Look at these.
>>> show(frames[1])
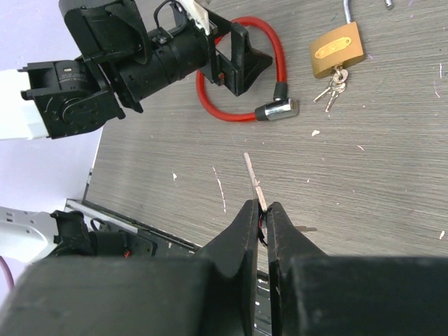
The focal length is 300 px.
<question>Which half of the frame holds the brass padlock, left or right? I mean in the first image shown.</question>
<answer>right</answer>
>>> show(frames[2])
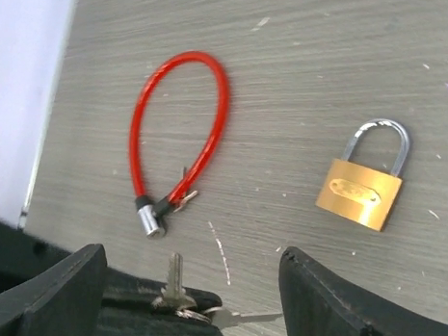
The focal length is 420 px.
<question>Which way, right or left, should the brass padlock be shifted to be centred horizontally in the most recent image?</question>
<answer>left</answer>
